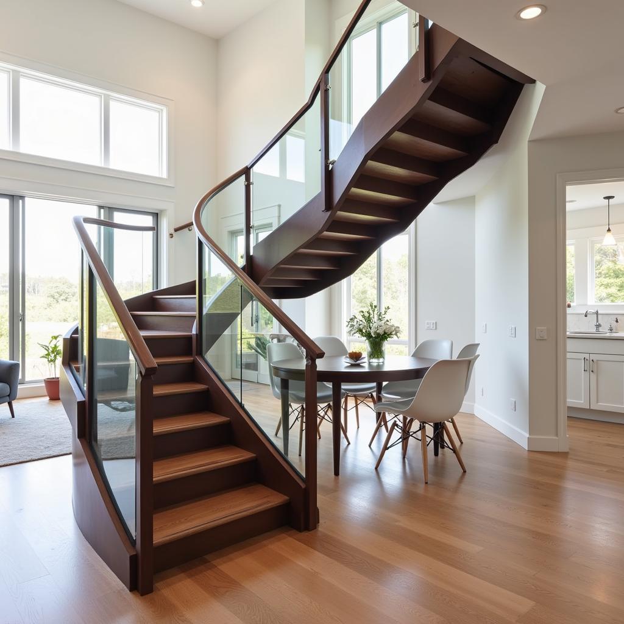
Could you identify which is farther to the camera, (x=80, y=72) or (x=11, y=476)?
(x=80, y=72)

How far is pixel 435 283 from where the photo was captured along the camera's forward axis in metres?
6.15

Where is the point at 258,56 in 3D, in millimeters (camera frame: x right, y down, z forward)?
(-883, -4175, 7930)

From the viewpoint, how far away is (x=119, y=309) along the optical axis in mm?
2344

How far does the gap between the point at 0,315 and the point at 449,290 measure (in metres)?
6.05

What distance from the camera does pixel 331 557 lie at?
240cm

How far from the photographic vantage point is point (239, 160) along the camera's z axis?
8.27 meters

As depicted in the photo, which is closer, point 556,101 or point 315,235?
point 556,101

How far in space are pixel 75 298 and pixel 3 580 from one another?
18.4 ft

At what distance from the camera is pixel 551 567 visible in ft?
7.57

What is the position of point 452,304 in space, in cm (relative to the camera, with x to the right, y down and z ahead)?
(174, -9, 602)

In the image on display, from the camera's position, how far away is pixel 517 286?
445 cm

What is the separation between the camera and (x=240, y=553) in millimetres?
2459

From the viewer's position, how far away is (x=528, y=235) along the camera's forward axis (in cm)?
423

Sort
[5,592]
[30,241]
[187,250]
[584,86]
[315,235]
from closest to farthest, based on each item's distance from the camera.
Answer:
1. [5,592]
2. [584,86]
3. [315,235]
4. [30,241]
5. [187,250]

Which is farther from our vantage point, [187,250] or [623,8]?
[187,250]

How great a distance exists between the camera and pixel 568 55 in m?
2.92

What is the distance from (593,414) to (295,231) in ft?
12.7

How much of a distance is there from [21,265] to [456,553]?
6.74 m

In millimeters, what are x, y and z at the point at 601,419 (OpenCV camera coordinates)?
(3181, 1183, 5328)

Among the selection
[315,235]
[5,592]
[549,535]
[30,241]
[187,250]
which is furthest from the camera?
[187,250]

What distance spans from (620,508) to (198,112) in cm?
835

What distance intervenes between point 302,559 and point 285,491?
434 millimetres
